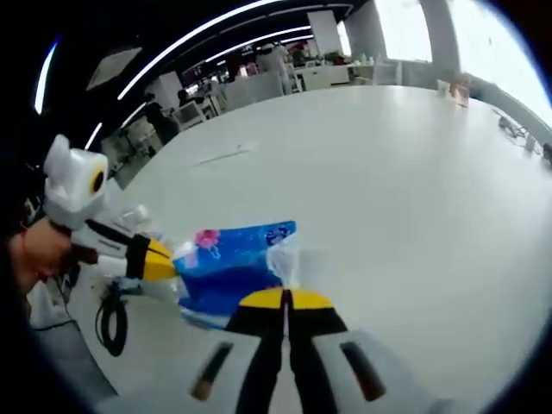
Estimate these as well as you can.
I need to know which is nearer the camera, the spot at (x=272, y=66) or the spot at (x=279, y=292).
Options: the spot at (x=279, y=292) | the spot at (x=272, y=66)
the spot at (x=279, y=292)

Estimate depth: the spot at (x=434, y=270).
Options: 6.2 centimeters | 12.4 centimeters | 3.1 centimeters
12.4 centimeters

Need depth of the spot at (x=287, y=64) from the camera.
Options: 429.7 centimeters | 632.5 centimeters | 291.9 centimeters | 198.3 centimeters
198.3 centimeters

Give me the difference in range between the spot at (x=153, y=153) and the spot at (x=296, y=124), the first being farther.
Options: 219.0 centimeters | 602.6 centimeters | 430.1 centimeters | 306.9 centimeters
306.9 centimeters

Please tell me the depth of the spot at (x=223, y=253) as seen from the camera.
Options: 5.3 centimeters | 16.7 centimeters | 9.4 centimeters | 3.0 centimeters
16.7 centimeters

